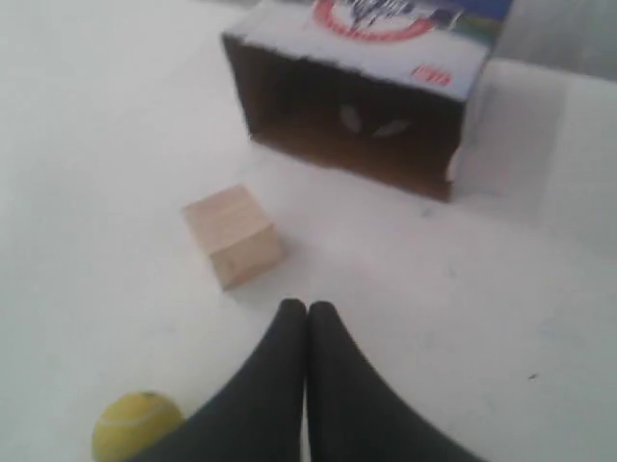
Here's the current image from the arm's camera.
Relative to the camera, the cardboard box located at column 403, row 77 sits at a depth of 39.7 centimeters.
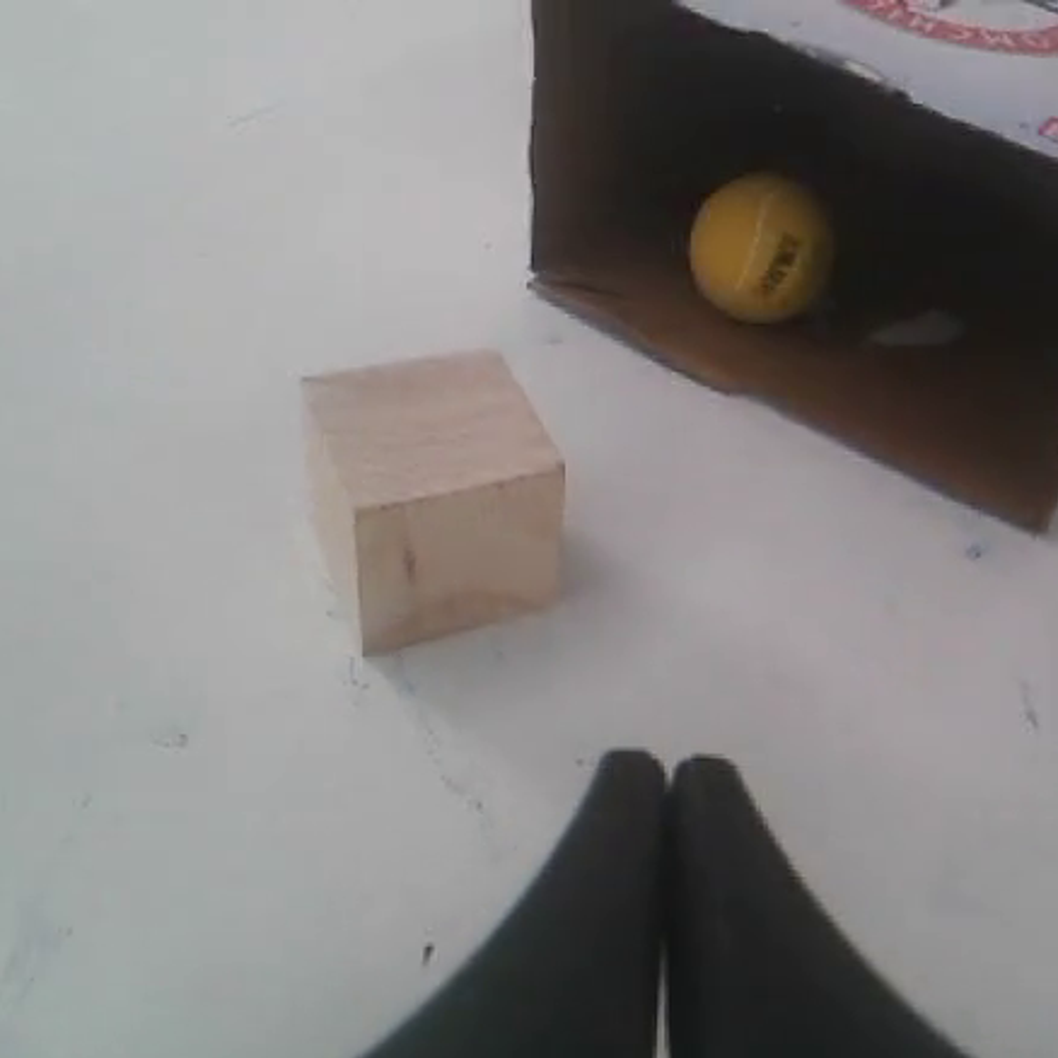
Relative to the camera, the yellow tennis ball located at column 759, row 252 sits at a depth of 46.7 centimeters.
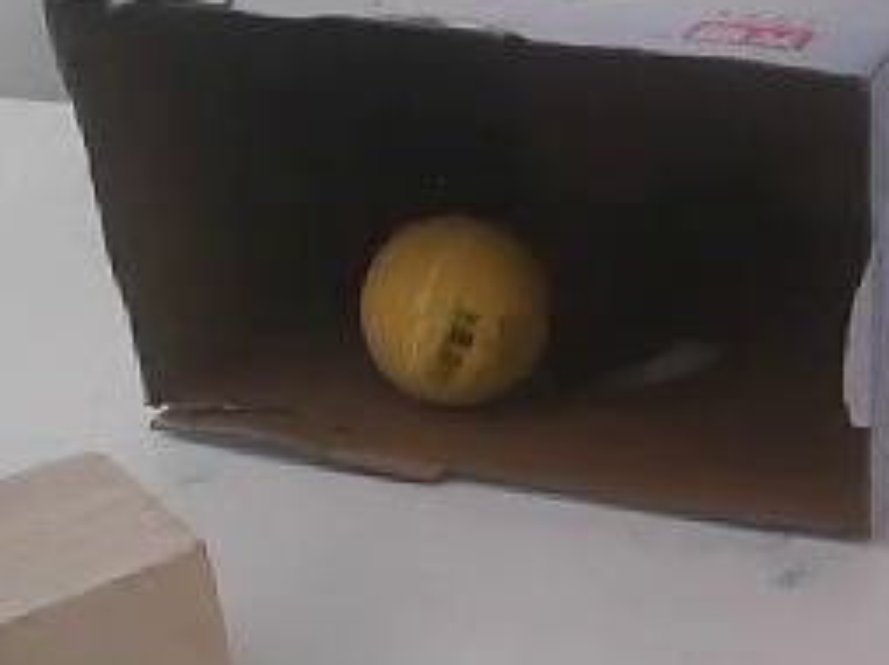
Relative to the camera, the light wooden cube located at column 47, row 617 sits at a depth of 36.2 centimeters.
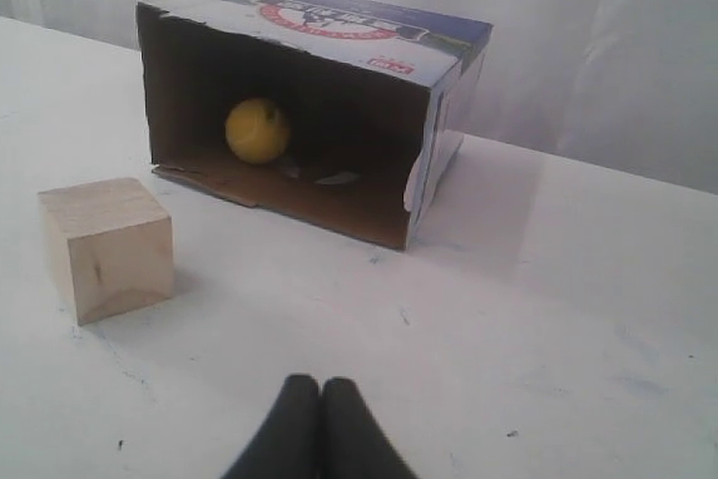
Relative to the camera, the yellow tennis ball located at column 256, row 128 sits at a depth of 53.4 centimeters.
